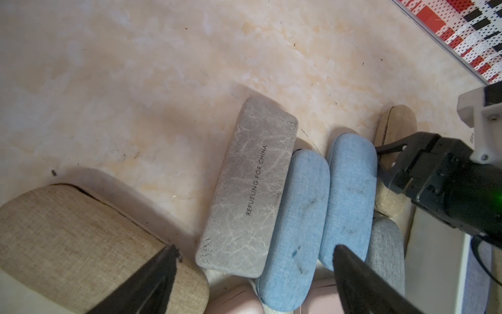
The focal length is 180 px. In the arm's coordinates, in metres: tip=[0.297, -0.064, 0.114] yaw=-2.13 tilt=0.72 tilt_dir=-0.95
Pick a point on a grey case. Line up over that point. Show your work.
Grey case: at (232, 251)
Spot straight below the gripper: (228, 230)
Gap right in the image ≈ 0.004 m
Gap up in the image ≈ -0.018 m
Image right, in the arm's axes = (cos(yaw), sin(yaw)) = (cos(-2.13), sin(-2.13)) = (-0.531, -0.848)
Image up, in the arm's axes = (-sin(yaw), cos(yaw)) = (0.848, -0.531)
Move = gap right · image right + gap up · image up = 0.004 · (-0.531, -0.848) + (-0.018) · (0.848, -0.531) = (-0.017, 0.006) m
Target = tip + move = (0.297, -0.064) + (-0.017, 0.006) = (0.280, -0.058) m
Length of the move = √((-0.017)² + 0.006²) = 0.018 m
Lined up already (within 0.02 m)? 0.018 < 0.02, so yes
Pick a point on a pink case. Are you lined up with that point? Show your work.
Pink case: at (239, 301)
Spot straight below the gripper: (228, 230)
Gap right in the image ≈ 0.014 m
Gap up in the image ≈ -0.062 m
Image right, in the arm's axes = (cos(yaw), sin(yaw)) = (cos(-2.13), sin(-2.13)) = (-0.531, -0.848)
Image up, in the arm's axes = (-sin(yaw), cos(yaw)) = (0.848, -0.531)
Move = gap right · image right + gap up · image up = 0.014 · (-0.531, -0.848) + (-0.062) · (0.848, -0.531) = (-0.060, 0.021) m
Target = tip + move = (0.297, -0.064) + (-0.060, 0.021) = (0.237, -0.043) m
Length of the move = √((-0.060)² + 0.021²) = 0.064 m
Lined up (within 0.02 m)? 0.064 ≥ 0.02, so no
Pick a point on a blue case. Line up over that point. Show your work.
Blue case: at (283, 284)
Spot straight below the gripper: (228, 230)
Gap right in the image ≈ 0.055 m
Gap up in the image ≈ -0.050 m
Image right, in the arm's axes = (cos(yaw), sin(yaw)) = (cos(-2.13), sin(-2.13)) = (-0.531, -0.848)
Image up, in the arm's axes = (-sin(yaw), cos(yaw)) = (0.848, -0.531)
Move = gap right · image right + gap up · image up = 0.055 · (-0.531, -0.848) + (-0.050) · (0.848, -0.531) = (-0.072, -0.020) m
Target = tip + move = (0.297, -0.064) + (-0.072, -0.020) = (0.225, -0.084) m
Length of the move = √((-0.072)² + (-0.020)²) = 0.075 m
Lined up already (within 0.02 m)? 0.075 ≥ 0.02, so no
